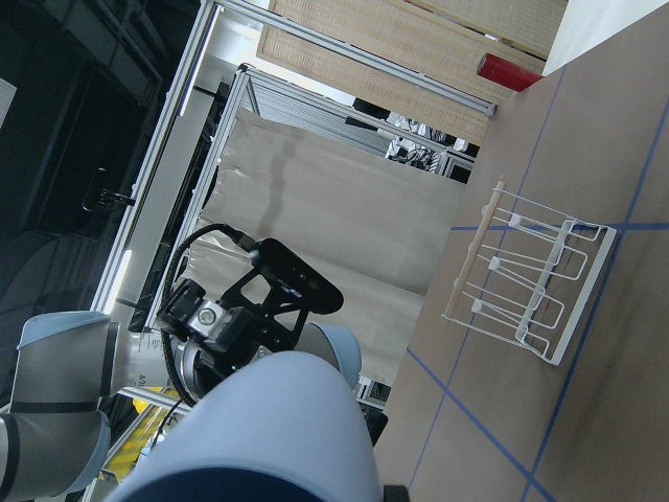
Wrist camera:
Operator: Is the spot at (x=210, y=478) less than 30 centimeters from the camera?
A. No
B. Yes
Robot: B.
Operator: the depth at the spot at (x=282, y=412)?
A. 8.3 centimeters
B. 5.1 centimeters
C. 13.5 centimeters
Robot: C.
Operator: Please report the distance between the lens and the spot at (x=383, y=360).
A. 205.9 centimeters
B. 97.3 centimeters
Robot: A.
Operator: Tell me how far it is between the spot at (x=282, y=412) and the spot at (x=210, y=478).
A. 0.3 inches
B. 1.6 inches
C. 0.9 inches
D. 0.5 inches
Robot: B.
